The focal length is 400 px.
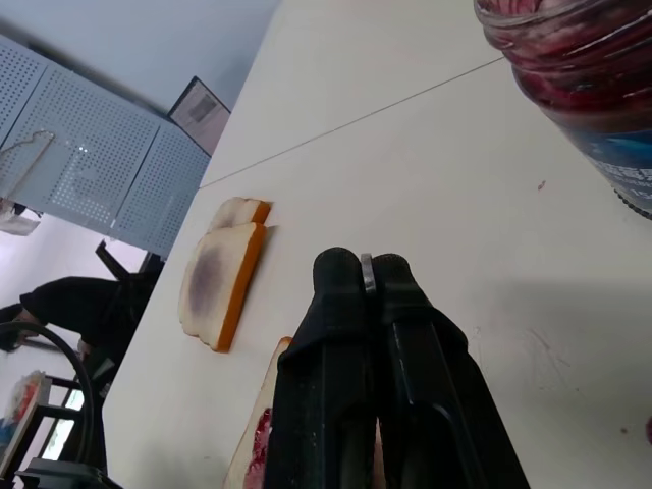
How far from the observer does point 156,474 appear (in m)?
0.337

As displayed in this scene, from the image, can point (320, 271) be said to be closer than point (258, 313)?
Yes

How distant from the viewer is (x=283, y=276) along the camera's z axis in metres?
0.292

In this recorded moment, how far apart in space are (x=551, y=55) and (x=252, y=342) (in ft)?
0.847

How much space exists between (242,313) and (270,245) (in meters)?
0.060

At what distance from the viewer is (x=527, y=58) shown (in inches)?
3.13

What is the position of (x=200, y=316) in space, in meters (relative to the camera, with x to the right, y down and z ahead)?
(-0.110, 0.066, 0.355)

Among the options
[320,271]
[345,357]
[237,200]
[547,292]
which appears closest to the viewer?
[345,357]

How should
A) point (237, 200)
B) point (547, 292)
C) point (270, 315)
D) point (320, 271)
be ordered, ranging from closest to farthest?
point (320, 271)
point (547, 292)
point (270, 315)
point (237, 200)

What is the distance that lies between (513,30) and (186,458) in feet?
1.090

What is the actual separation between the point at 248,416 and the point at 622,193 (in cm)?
22.7

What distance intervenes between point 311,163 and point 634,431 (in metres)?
0.275

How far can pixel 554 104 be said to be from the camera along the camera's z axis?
0.273 ft

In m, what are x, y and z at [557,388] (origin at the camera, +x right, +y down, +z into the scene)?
(0.071, 0.044, 0.120)

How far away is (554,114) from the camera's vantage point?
8.8cm

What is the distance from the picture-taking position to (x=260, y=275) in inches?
12.84

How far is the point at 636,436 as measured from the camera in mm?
101

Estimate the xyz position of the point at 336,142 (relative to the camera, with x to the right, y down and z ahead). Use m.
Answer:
(0.011, -0.079, 0.314)

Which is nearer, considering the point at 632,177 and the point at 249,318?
the point at 632,177

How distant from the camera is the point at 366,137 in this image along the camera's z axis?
0.279m

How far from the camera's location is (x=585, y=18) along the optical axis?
0.067 metres

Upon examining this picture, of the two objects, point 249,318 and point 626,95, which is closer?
point 626,95

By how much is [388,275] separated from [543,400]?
0.075 m
